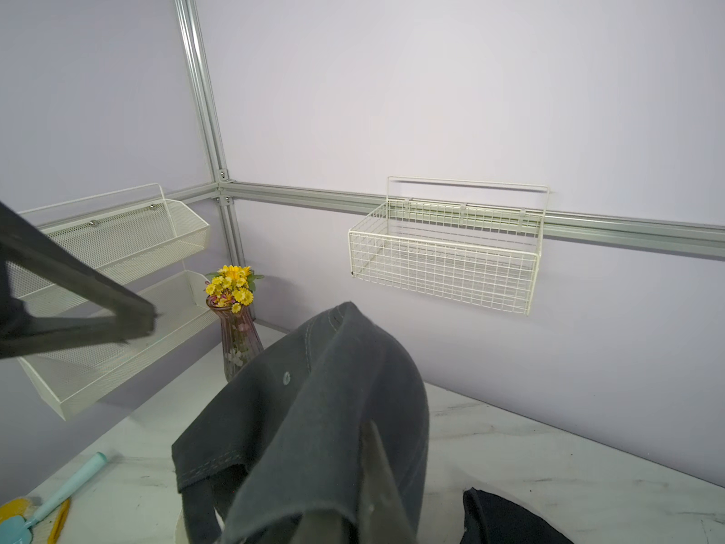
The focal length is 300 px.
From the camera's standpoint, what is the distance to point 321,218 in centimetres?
70.6

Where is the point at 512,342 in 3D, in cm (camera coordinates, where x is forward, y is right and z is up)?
(61.1, 29.2, -12.8)

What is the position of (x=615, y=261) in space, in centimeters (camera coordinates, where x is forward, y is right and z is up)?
(47.8, 38.2, 1.6)

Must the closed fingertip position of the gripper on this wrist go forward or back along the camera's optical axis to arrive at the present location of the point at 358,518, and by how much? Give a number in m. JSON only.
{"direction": "back", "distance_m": 0.034}

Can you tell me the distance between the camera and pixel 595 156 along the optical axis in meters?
0.436

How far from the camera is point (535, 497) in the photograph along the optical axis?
0.515 meters

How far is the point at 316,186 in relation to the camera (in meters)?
0.675

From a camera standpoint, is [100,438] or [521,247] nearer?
[521,247]

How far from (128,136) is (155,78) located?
13.6 cm

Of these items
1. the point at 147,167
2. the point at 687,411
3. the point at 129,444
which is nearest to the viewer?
the point at 687,411

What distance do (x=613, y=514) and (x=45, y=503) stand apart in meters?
0.911

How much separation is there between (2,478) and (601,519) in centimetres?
100.2

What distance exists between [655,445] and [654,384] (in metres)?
0.123

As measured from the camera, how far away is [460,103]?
48.3 centimetres

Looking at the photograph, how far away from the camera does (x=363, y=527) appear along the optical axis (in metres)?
0.062

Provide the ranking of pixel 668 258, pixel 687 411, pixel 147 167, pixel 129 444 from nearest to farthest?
pixel 668 258, pixel 687 411, pixel 129 444, pixel 147 167

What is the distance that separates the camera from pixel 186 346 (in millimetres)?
784

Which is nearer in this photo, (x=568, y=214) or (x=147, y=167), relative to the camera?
(x=568, y=214)

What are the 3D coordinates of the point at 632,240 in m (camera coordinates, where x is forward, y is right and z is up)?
(0.448, 0.382, 0.042)

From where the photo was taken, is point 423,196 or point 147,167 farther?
point 147,167

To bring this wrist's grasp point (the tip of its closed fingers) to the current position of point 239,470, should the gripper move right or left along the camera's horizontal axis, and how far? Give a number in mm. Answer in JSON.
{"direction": "left", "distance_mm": 73}

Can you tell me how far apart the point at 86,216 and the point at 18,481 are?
0.467 m

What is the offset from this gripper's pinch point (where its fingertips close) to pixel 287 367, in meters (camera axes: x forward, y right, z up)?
(0.126, -0.052, -0.016)

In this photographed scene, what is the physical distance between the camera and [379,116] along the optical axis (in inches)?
21.57

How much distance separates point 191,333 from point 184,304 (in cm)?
10.5

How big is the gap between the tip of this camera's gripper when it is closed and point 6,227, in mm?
149

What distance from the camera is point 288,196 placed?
2.342ft
